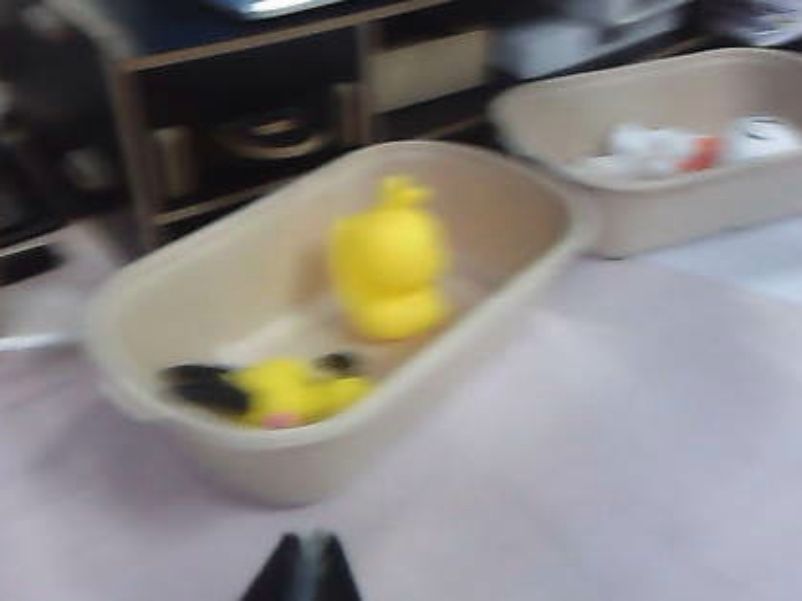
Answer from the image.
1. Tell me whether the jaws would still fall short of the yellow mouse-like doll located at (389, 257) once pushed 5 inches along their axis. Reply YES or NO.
YES
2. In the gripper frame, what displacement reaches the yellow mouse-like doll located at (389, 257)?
0.1 inches right / 3.6 inches down / 8.3 inches forward
